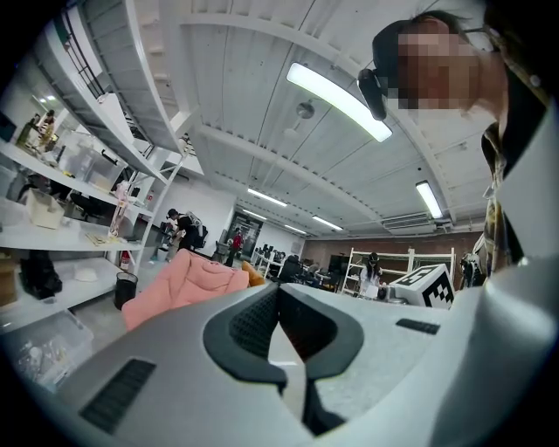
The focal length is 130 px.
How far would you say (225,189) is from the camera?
16.633ft

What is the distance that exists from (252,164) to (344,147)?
2.140m

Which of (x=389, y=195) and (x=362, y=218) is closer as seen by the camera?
(x=389, y=195)

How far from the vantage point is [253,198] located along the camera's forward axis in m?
5.090

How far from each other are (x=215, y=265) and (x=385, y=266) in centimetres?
441.1

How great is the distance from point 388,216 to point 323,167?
265.5 centimetres

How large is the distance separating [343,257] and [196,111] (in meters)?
5.858

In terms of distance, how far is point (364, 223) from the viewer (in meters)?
3.965

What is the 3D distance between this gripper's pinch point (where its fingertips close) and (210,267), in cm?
111.5

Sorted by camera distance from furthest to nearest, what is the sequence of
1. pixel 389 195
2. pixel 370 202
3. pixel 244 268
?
pixel 370 202
pixel 389 195
pixel 244 268

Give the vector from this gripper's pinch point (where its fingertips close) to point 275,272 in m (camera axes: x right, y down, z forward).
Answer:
(-0.124, 1.772, 4.465)

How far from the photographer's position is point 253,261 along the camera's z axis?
5.288 metres

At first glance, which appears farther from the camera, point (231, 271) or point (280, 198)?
point (280, 198)

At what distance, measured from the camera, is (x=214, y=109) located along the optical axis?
1.729m

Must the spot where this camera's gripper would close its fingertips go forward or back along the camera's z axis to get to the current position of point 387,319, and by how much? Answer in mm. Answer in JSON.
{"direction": "back", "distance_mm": 68}

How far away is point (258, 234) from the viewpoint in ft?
17.441

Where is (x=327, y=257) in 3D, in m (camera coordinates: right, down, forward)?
(2.046, 1.457, 5.219)

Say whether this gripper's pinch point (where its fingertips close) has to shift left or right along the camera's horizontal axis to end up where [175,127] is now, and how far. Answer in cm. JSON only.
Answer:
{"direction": "left", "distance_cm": 158.2}

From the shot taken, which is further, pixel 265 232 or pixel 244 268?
pixel 265 232

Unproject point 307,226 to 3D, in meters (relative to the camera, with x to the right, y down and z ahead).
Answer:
(1.168, 0.180, 5.396)

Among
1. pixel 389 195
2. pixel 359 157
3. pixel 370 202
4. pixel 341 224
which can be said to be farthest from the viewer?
pixel 341 224

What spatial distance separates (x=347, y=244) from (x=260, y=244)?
353.6cm

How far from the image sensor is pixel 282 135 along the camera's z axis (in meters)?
2.031

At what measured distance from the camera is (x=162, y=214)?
4.115m

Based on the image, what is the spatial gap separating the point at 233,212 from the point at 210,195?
1.170m

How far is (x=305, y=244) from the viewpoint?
5664mm

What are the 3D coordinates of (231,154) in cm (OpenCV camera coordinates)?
(-113.2, -165.0, 289.4)
